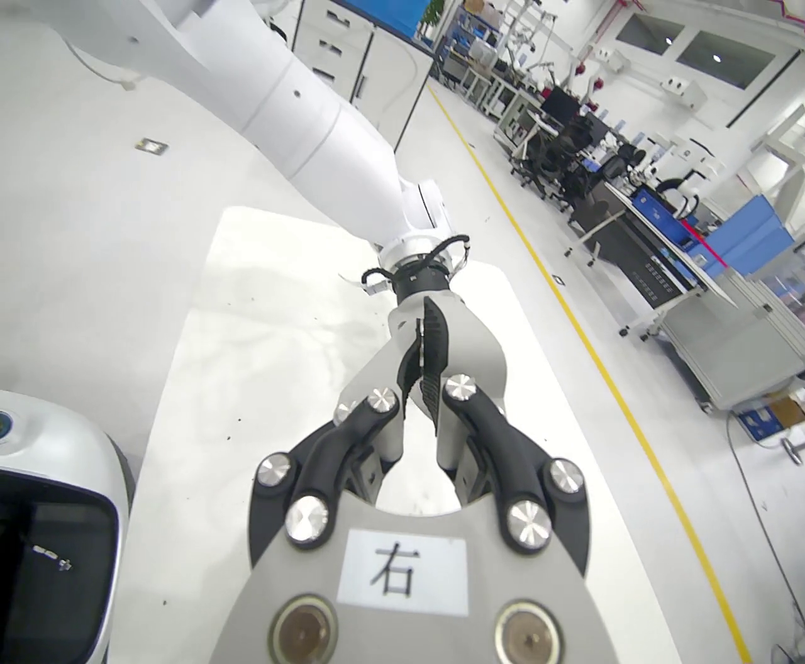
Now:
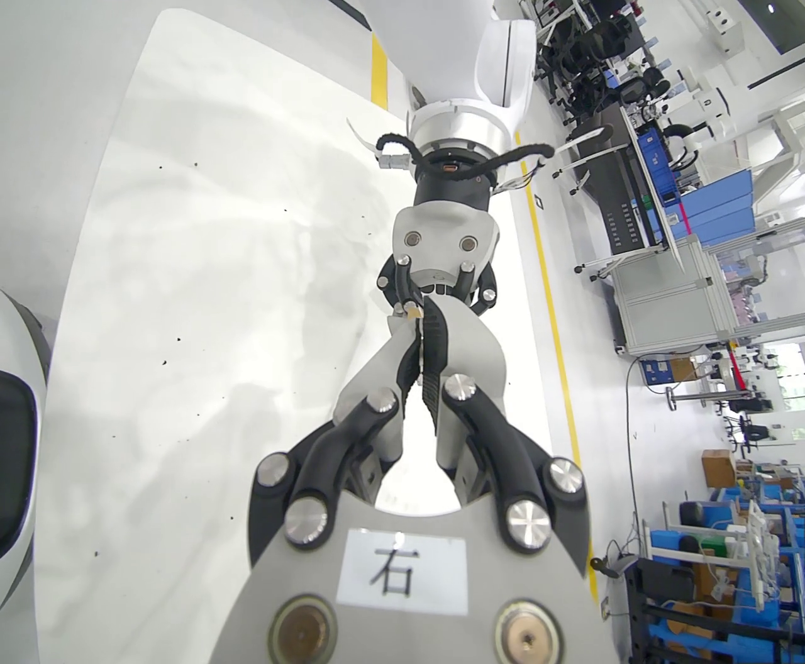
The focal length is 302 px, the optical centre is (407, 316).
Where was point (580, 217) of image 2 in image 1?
[607, 283]
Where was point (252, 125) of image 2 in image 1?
[290, 277]
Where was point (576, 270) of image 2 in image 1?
[621, 334]
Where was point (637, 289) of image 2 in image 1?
[696, 337]
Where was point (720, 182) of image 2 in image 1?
[738, 214]
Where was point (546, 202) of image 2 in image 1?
[566, 278]
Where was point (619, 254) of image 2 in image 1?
[660, 306]
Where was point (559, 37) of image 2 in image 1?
[533, 150]
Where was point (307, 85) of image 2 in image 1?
[325, 243]
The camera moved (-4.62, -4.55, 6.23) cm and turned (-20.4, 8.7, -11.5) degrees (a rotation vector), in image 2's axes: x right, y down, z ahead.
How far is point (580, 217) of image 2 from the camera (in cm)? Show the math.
Same point in image 1: (607, 283)
Lens distortion: small
With the camera's turn undone = (607, 283) rotated by (20.4, -8.7, 11.5) degrees = (572, 212)
Shift in x = 572 - 580 = -8 px, too small to triangulate
Depth ≈ 313.3 cm
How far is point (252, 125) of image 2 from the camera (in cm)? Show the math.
Same point in image 1: (290, 277)
Lens distortion: too large to triangulate
Depth ≈ 32.3 cm
